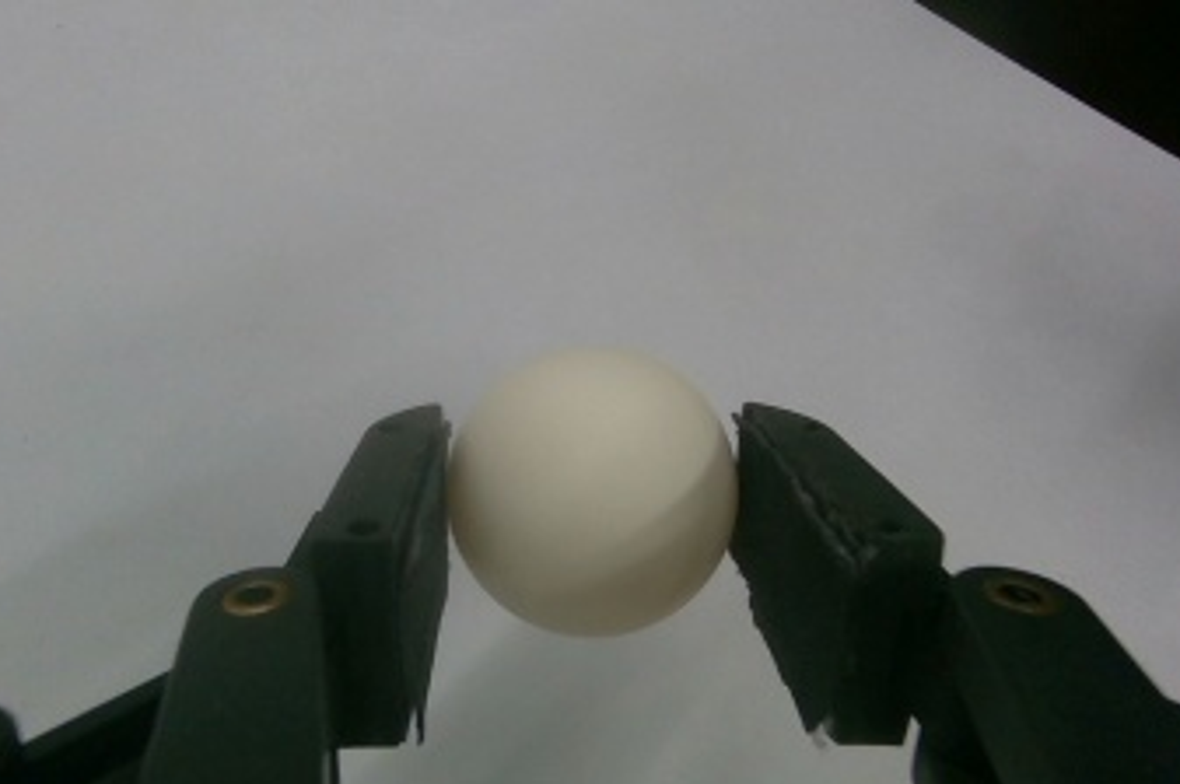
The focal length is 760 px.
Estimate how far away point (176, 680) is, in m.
0.058
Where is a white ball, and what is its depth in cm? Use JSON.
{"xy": [593, 463], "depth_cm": 7.7}
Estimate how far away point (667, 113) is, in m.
0.306
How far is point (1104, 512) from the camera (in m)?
0.236
